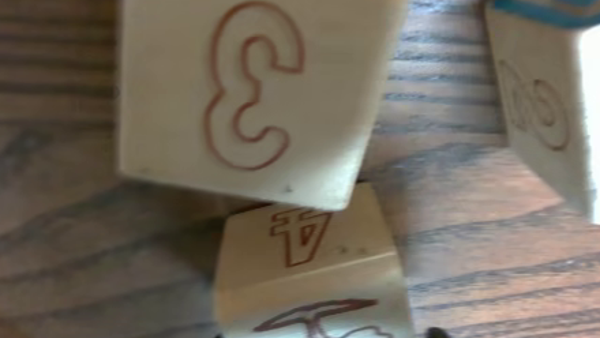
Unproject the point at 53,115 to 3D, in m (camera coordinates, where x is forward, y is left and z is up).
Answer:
(0.085, 0.046, 0.010)

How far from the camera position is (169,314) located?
0.11 metres

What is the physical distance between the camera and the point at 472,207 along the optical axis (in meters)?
0.10

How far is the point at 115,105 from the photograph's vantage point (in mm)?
83

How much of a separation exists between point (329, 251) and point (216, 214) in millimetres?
29

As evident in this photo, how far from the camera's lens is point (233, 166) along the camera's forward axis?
5.7 cm

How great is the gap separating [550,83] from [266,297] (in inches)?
2.15

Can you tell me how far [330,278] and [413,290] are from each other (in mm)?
42

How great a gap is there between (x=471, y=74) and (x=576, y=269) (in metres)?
0.06

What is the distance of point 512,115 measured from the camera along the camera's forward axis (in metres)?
0.08

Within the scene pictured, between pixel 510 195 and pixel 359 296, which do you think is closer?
pixel 359 296

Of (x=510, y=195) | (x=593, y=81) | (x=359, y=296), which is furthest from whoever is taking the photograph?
(x=510, y=195)

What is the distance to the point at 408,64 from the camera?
8.3 cm

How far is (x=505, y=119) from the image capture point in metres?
0.09

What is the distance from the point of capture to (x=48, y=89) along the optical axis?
8.3 centimetres

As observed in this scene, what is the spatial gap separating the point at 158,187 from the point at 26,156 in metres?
0.03

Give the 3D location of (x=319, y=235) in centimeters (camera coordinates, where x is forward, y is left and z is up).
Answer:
(8.2, -0.4, -1.2)

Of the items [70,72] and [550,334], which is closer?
[70,72]

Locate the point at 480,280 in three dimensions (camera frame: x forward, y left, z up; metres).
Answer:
(0.106, -0.045, -0.028)

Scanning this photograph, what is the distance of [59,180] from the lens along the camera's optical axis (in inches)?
3.57

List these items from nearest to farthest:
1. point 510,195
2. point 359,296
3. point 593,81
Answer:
point 593,81 < point 359,296 < point 510,195

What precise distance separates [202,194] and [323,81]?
0.161 ft

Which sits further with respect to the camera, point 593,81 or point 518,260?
point 518,260
